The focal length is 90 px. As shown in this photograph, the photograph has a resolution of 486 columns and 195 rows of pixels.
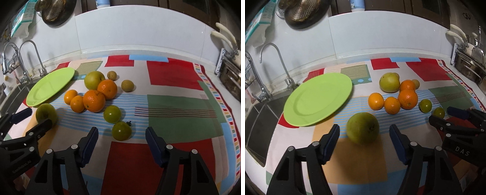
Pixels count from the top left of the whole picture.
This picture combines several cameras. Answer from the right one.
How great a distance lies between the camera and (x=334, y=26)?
0.272 metres

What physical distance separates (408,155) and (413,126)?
4.05 inches

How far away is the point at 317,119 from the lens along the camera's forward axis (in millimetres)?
163

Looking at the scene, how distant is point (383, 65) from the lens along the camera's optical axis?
0.341 metres

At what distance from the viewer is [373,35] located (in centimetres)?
32.1

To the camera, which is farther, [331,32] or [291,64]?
[291,64]

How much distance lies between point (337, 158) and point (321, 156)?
7.5 centimetres

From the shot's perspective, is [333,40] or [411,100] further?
[333,40]

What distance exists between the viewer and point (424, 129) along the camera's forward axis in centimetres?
14.0

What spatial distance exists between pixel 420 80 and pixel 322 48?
0.418 m

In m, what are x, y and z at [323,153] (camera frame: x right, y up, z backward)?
(-0.035, -0.045, -0.064)

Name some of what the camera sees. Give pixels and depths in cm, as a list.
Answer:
- patchwork cloth [434, 72]: 28.9 cm
- large green apple [362, 129]: 11.5 cm
- lime-green plate [317, 99]: 23.2 cm

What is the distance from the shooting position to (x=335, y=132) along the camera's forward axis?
97mm

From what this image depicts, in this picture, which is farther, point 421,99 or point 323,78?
point 323,78

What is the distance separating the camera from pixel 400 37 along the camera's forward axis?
0.325 m

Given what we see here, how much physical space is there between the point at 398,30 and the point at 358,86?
32.6cm

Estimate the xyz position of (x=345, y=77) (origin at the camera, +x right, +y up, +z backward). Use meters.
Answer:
(-0.058, 0.075, -0.271)

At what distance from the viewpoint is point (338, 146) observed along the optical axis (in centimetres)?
13.9
